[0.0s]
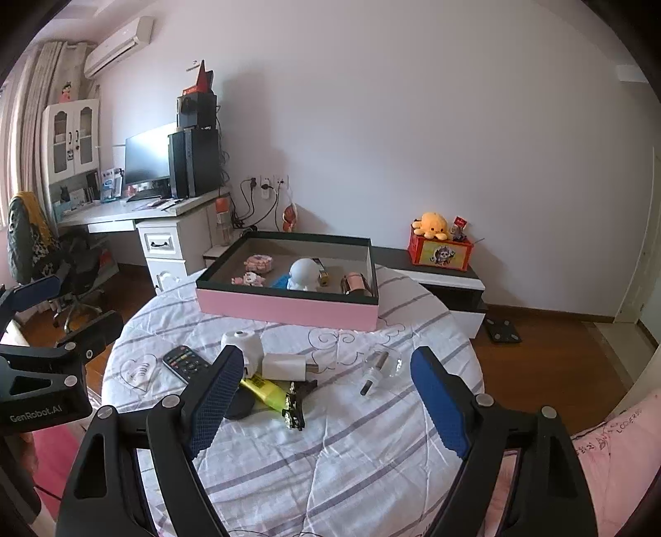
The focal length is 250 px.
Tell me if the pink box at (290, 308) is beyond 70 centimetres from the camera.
nope
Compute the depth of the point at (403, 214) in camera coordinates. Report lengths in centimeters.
I'd estimate 136.1 centimetres.
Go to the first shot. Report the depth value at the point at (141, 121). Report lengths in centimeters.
Roughly 122.6 centimetres from the viewpoint.
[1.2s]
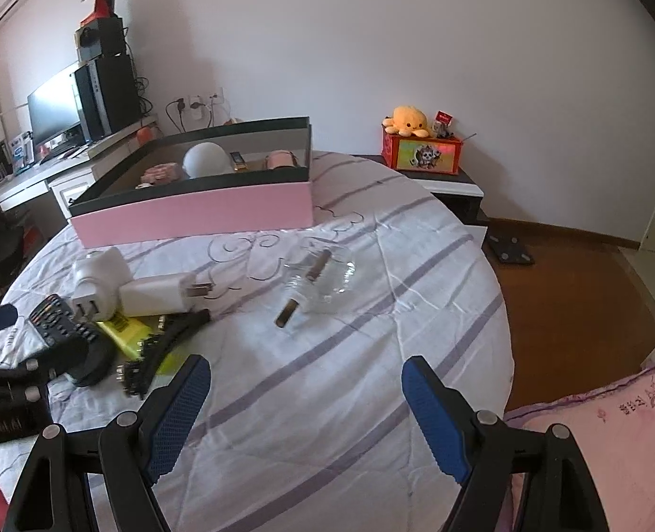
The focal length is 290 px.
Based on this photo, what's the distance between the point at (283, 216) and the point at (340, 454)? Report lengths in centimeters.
Estimated: 20.0 centimetres.
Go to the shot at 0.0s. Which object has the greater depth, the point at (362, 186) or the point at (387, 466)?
The point at (362, 186), it's more distant.
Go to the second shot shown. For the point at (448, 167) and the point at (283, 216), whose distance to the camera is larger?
My answer is the point at (448, 167).
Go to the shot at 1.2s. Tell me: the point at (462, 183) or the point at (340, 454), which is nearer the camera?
The point at (340, 454) is the nearer one.
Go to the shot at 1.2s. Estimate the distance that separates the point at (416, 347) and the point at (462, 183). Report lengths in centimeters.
That's roughly 113.6 centimetres.
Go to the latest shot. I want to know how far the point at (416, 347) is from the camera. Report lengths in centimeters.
I'd estimate 16.3 centimetres.
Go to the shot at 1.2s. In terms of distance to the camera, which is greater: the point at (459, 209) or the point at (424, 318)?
The point at (459, 209), it's more distant.
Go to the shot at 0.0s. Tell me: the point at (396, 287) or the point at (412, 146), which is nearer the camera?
The nearer one is the point at (396, 287).
